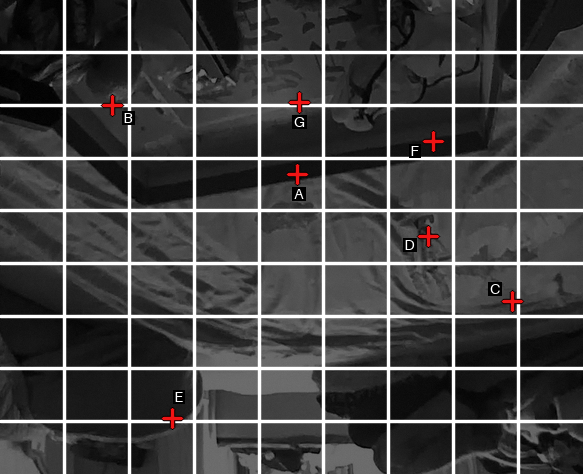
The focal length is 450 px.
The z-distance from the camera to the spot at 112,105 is 31 cm.
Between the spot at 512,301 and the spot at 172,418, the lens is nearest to the spot at 512,301.
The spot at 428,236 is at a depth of 49 cm.
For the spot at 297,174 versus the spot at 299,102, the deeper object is the spot at 297,174.
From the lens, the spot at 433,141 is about 33 cm away.
